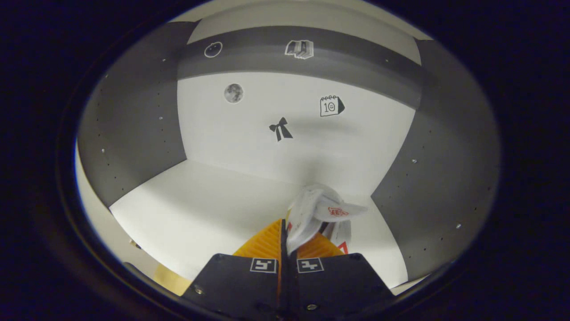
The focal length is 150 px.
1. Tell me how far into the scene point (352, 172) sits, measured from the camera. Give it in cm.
26.9 cm
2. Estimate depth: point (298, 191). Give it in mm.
286 mm
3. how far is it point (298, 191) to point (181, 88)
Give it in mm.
374 mm
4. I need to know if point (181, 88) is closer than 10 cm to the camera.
No
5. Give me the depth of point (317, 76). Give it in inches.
7.1 in
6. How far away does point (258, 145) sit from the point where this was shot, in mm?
270 mm
